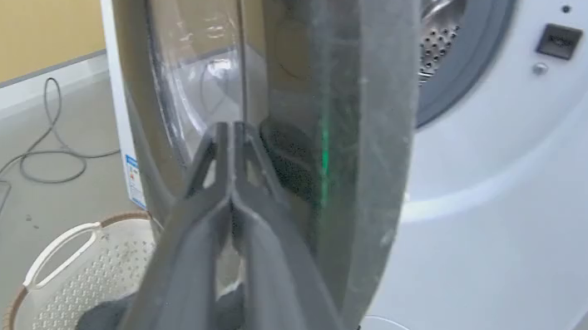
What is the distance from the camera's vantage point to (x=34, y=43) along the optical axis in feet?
3.159

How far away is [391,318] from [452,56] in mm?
317

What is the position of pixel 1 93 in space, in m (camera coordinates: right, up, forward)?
(-0.779, 0.183, 0.960)

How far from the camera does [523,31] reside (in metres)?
0.312

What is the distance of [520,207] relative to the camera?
1.199ft

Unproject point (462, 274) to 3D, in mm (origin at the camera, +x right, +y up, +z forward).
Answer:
(157, -103, 432)

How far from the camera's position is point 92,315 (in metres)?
0.499

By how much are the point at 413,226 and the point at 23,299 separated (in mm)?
435

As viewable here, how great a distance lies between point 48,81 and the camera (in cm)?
106.0

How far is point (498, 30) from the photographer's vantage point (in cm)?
31.9

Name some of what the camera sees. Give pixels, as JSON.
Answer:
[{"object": "door", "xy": [333, 32]}]

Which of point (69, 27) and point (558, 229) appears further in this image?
point (69, 27)

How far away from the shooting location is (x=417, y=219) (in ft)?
1.393

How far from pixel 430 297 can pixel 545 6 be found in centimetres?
30.2

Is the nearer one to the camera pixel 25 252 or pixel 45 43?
pixel 25 252

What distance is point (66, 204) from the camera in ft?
2.494

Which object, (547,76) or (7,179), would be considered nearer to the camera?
(547,76)

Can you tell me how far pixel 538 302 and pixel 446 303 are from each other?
0.279 feet
